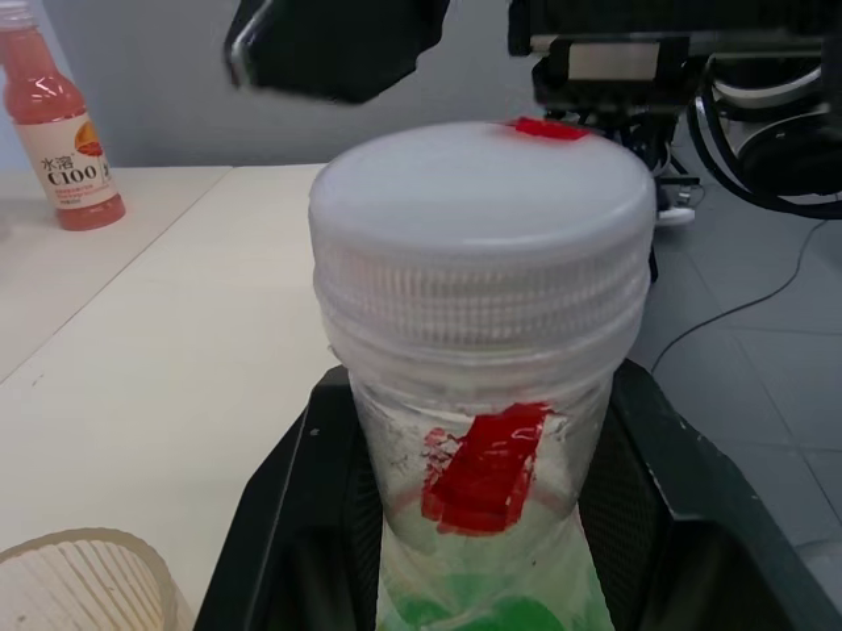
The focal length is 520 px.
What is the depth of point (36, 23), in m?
0.450
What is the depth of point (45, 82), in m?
0.467
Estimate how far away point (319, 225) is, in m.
0.055
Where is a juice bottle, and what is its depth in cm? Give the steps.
Location: (45, 105)
Edge pixels: (17, 129), (83, 99)
Size in the image = sqrt((83 - 17)**2 + (129 - 99)**2) = 72 px
Physical size ~ 6.3 cm
Distance from the camera = focal length * physical size / size in the image = 520 * 6.3 / 72 = 45.5 cm
